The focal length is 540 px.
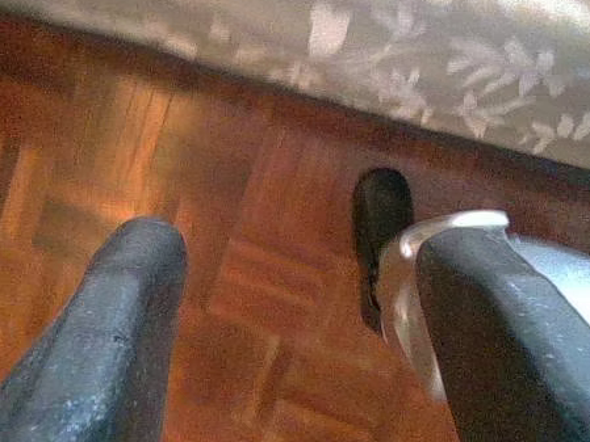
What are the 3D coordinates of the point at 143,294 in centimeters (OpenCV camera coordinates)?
(-2.1, 1.0, 7.1)

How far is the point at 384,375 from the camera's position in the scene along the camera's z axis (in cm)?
70.1

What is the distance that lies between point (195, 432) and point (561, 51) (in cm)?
63.3

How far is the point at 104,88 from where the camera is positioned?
0.666 metres

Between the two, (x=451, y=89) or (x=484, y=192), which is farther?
(x=484, y=192)

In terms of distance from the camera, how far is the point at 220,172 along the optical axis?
2.184 feet

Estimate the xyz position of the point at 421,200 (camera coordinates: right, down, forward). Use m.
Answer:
(0.157, -0.026, 0.675)

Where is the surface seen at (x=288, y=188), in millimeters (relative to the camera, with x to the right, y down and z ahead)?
(-10, -41, 669)

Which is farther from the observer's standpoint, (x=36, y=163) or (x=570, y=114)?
(x=36, y=163)

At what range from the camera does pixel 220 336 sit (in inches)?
27.57

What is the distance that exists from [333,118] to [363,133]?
4.2 cm

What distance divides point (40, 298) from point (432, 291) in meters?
0.708

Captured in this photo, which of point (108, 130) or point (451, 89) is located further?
point (108, 130)

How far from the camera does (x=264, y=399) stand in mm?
711

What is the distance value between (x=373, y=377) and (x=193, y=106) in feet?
1.391

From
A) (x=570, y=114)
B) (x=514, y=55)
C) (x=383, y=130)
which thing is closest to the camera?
(x=514, y=55)

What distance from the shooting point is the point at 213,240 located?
2.231 feet

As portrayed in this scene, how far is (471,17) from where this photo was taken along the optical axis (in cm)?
30.1

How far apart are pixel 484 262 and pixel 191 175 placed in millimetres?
611

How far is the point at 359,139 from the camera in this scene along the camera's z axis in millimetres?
664

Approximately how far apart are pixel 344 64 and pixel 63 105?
0.429 meters

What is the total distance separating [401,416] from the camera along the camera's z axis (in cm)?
70.6

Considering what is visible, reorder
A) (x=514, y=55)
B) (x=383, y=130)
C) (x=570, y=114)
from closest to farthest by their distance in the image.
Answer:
1. (x=514, y=55)
2. (x=570, y=114)
3. (x=383, y=130)
